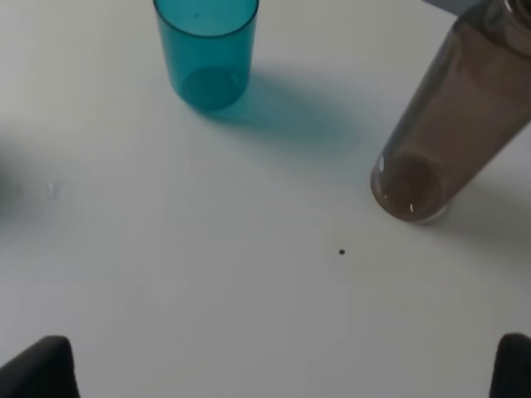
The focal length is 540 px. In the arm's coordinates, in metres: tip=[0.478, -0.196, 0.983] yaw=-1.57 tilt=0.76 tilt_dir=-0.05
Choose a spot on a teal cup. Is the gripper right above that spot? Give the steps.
Teal cup: pixel (207, 49)
Going straight down, the gripper lands at: (237, 395)
Error right in the image ≈ -0.025 m
Error up in the image ≈ 0.224 m
Image right, in the arm's axes = (cos(yaw), sin(yaw)) = (cos(-1.57), sin(-1.57)) = (0.001, -1.000)
Image up, in the arm's axes = (-sin(yaw), cos(yaw)) = (1.000, 0.001)
Move = error right · image right + error up · image up = -0.025 · (0.001, -1.000) + 0.224 · (1.000, 0.001) = (0.224, 0.025) m
New position = tip + move = (0.478, -0.196) + (0.224, 0.025) = (0.702, -0.171) m
Length of the move = √(0.224² + 0.025²) = 0.225 m
Lined up (within 0.02 m)? 0.225 ≥ 0.02, so no
